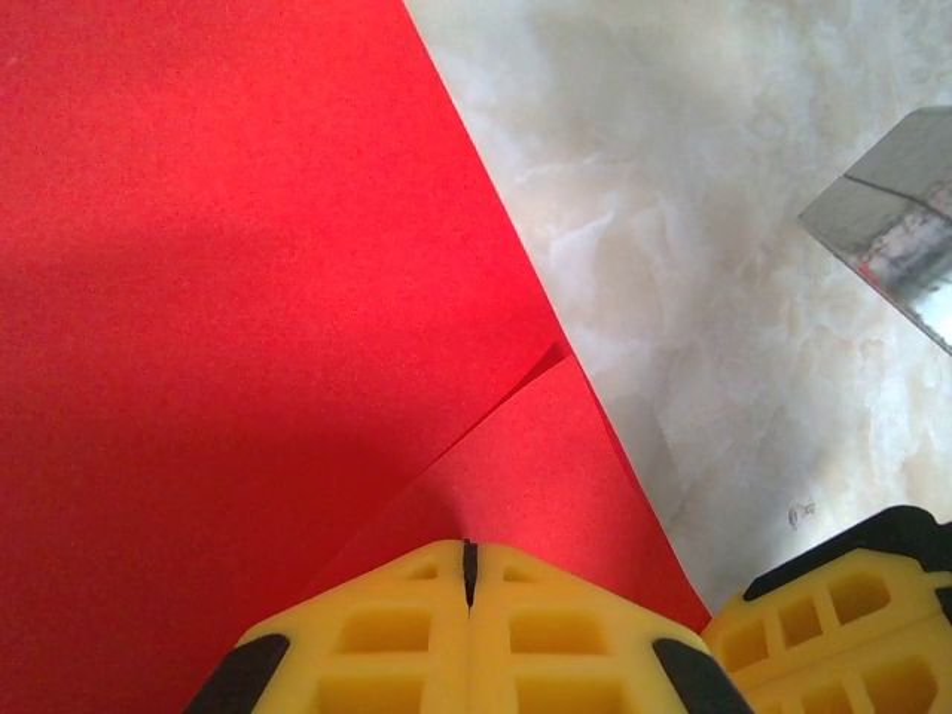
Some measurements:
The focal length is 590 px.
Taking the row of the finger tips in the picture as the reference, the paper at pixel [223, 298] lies above it.
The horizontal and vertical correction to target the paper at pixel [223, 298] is 1.3 inches to the left and 1.8 inches up.
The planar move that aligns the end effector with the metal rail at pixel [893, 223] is 1.9 inches to the right and 2.2 inches up.
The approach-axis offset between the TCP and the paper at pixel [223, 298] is 0.2 inches.
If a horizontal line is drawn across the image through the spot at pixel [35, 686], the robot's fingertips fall above it.
